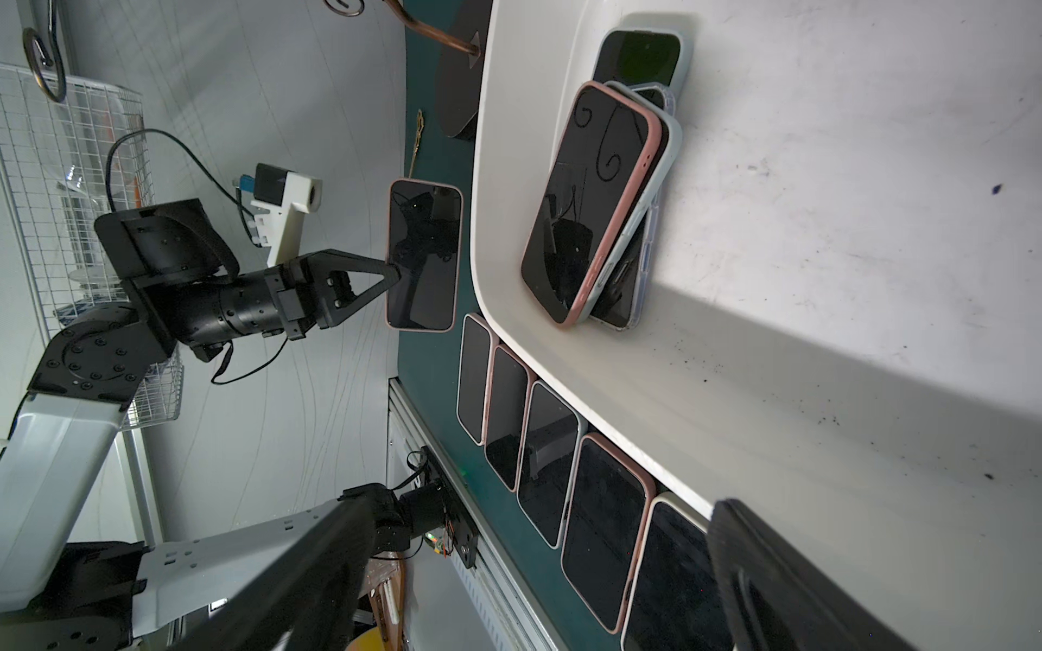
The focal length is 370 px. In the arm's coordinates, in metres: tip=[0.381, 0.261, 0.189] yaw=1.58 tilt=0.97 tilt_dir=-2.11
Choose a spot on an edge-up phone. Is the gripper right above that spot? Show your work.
Edge-up phone: pixel (479, 342)
Where the gripper would land: (778, 414)
Gap right in the picture ≈ -0.323 m
Gap up in the picture ≈ 0.014 m
Picture right, in the arm's axes = (cos(yaw), sin(yaw)) = (cos(1.58), sin(1.58)) = (-0.009, 1.000)
Picture up, in the arm's axes = (-sin(yaw), cos(yaw)) = (-1.000, -0.009)
Move = gap right · picture right + gap up · picture up = -0.323 · (-0.009, 1.000) + 0.014 · (-1.000, -0.009) = (-0.011, -0.323) m
New position = tip + move = (0.381, 0.261) + (-0.011, -0.323) = (0.370, -0.062) m
Distance to move = √((-0.011)² + (-0.323)²) = 0.323 m
Lined up (within 0.02 m)? 0.323 ≥ 0.02, so no
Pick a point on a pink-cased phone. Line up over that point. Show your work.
Pink-cased phone: pixel (616, 627)
Where the gripper would land: (778, 414)
Gap right in the picture ≈ -0.117 m
Gap up in the picture ≈ -0.192 m
Picture right, in the arm's axes = (cos(yaw), sin(yaw)) = (cos(1.58), sin(1.58)) = (-0.009, 1.000)
Picture up, in the arm's axes = (-sin(yaw), cos(yaw)) = (-1.000, -0.009)
Move = gap right · picture right + gap up · picture up = -0.117 · (-0.009, 1.000) + (-0.192) · (-1.000, -0.009) = (0.193, -0.115) m
New position = tip + move = (0.381, 0.261) + (0.193, -0.115) = (0.574, 0.146) m
Distance to move = √(0.193² + (-0.115)²) = 0.225 m
Lined up before moving (within 0.02 m)? 0.225 ≥ 0.02, so no
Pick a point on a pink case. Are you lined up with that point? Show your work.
Pink case: pixel (642, 109)
Where the gripper would land: (778, 414)
Gap right in the picture ≈ -0.057 m
Gap up in the picture ≈ 0.162 m
Picture right, in the arm's axes = (cos(yaw), sin(yaw)) = (cos(1.58), sin(1.58)) = (-0.009, 1.000)
Picture up, in the arm's axes = (-sin(yaw), cos(yaw)) = (-1.000, -0.009)
Move = gap right · picture right + gap up · picture up = -0.057 · (-0.009, 1.000) + 0.162 · (-1.000, -0.009) = (-0.161, -0.058) m
New position = tip + move = (0.381, 0.261) + (-0.161, -0.058) = (0.220, 0.203) m
Distance to move = √((-0.161)² + (-0.058)²) = 0.171 m
Lined up (within 0.02 m)? 0.171 ≥ 0.02, so no
